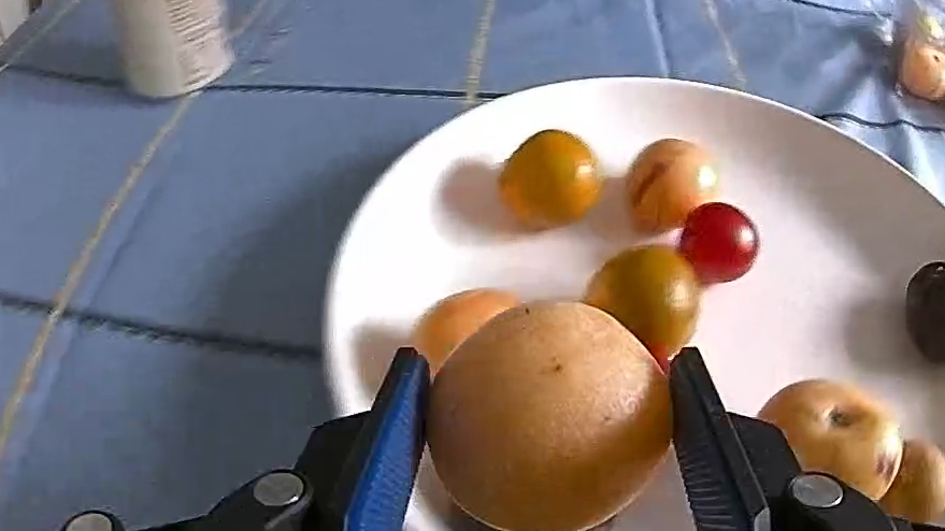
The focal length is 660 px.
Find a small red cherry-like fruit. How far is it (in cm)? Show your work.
Position in the image: (717, 241)
Endpoints: (694, 208), (743, 275)
Size in the image = √((743 - 694)² + (275 - 208)²) = 83 px
True size ≈ 3.1 cm
Depth = focal length × true size / size in the image = 660 × 3.1 / 83 = 24.7 cm
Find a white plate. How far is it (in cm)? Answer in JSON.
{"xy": [815, 130], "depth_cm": 29.5}
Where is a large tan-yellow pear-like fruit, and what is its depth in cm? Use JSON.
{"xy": [547, 419], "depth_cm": 10.3}
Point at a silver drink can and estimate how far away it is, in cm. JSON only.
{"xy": [168, 5], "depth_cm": 28.3}
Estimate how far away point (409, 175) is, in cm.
24.0
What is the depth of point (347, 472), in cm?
8.2
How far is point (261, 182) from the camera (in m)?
0.279
